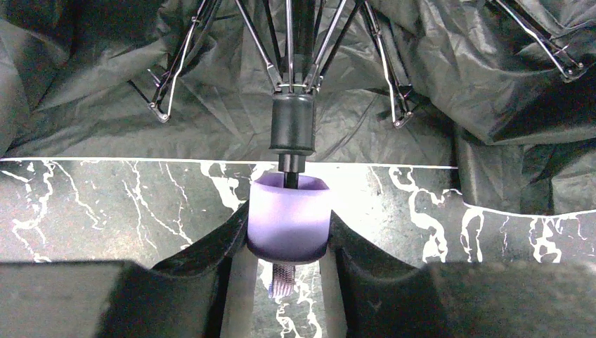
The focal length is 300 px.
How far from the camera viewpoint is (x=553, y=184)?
231 mm

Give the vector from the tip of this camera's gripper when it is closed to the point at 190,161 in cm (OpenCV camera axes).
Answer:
(-7.4, -2.5, 7.8)

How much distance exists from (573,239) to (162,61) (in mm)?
382

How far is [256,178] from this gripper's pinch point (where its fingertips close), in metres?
0.089

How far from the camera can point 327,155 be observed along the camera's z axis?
0.238m

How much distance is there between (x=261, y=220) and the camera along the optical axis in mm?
104

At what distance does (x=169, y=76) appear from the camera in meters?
0.204

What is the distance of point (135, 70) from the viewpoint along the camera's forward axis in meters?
0.211

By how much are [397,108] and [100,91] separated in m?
0.219

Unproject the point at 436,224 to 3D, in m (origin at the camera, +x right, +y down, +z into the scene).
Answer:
(0.122, 0.044, 0.257)

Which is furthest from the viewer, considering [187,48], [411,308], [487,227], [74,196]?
[487,227]

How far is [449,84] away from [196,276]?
173 millimetres

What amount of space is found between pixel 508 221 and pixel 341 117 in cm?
17.7

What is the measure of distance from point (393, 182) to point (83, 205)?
9.44 inches

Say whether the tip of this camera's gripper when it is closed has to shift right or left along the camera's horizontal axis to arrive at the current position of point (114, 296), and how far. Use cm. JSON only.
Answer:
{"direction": "left", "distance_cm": 1.8}

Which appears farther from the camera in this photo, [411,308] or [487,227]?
[487,227]

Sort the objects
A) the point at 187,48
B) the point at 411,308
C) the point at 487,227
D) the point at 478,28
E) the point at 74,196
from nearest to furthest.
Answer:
the point at 411,308 → the point at 478,28 → the point at 187,48 → the point at 74,196 → the point at 487,227

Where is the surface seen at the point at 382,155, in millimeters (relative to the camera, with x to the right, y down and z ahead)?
(72, -13, 243)

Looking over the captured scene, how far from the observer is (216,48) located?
0.695ft

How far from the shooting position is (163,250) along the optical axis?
0.772 ft

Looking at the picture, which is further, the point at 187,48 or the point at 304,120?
the point at 187,48

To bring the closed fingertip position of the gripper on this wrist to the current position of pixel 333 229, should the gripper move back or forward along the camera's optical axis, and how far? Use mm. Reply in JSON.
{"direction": "back", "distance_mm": 43}

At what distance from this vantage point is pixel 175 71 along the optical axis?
20.8cm

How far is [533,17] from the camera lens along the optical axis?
0.156 meters

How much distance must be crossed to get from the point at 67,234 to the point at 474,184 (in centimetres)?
31.8

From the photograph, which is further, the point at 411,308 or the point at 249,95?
the point at 249,95

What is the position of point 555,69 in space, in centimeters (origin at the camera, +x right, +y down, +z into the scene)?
(14.4, -5.6, 16.4)
